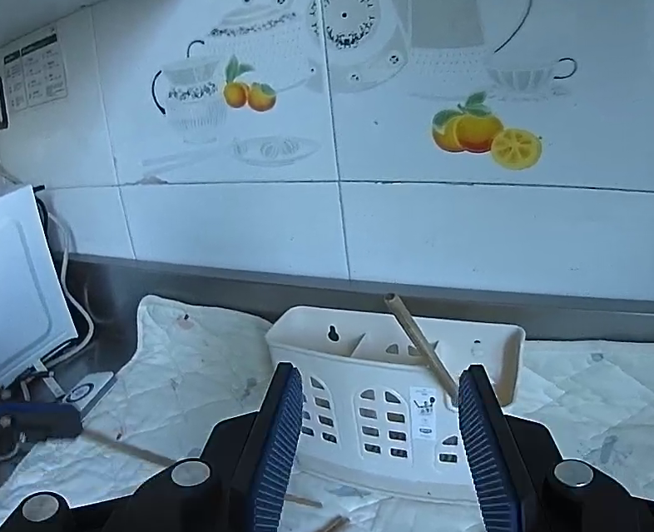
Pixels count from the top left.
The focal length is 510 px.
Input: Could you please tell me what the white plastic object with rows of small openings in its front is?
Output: It looks like a utensil holder with compartments.
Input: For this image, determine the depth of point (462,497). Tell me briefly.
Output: It's roughly 0.38 metres from the lens.
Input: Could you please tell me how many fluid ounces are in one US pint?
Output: There are 16 US fluid ounces in one US pint.
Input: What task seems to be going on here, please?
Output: The gripper seems to be placing a stick-like utensil into the plastic holder or taking it out.
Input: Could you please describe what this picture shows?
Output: A black two-fingered gripper is reaching over a quilted white cloth towards a white plastic holder with a stick in it, in front of white tiles decorated with fruit and crockery.
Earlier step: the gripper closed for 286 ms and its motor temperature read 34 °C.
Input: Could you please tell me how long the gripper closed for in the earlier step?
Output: 286 ms
